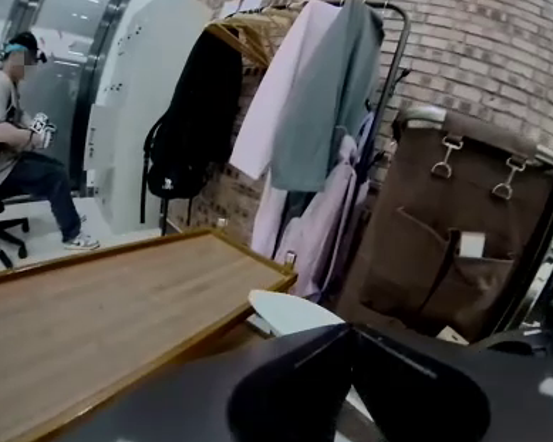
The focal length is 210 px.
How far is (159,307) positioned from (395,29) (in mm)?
1210

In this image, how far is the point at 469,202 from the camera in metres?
0.25

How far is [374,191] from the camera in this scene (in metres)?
0.80

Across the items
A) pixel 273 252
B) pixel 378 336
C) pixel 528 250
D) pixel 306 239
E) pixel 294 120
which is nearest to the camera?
pixel 378 336

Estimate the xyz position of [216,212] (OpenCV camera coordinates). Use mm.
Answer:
(-380, -54, 1415)

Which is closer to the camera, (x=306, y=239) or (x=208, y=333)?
(x=208, y=333)

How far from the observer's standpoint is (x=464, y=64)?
50.5 cm

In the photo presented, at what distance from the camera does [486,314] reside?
229 mm

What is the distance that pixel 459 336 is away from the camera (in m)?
0.25

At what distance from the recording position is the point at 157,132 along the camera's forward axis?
1.12 metres

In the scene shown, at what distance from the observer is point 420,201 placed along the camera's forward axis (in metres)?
0.30

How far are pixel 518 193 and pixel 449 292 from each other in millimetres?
196

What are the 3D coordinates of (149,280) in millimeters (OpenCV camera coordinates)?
(-230, 103, 378)

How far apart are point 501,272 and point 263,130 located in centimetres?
55.1

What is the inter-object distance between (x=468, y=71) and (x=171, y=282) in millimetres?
1128

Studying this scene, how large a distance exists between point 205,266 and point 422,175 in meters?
0.45

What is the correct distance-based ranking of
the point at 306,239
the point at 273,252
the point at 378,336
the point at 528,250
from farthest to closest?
the point at 273,252
the point at 306,239
the point at 528,250
the point at 378,336

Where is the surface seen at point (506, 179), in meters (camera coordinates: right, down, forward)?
(0.333, -0.066, 0.197)

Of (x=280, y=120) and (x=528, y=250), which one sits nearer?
(x=528, y=250)

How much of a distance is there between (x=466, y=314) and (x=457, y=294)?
5.1 centimetres

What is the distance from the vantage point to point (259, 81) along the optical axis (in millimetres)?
1121

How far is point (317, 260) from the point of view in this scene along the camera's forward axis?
55.6 centimetres

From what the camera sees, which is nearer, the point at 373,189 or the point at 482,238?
the point at 482,238
